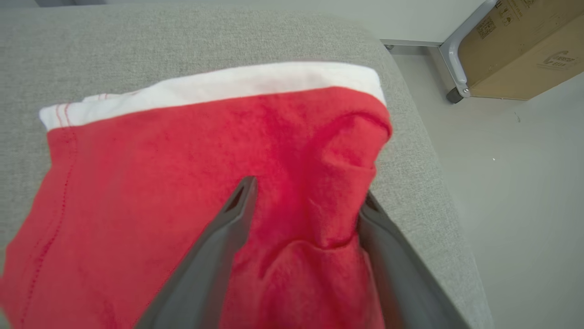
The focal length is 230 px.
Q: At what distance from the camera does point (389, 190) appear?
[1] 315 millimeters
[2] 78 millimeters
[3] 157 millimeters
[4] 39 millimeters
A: 3
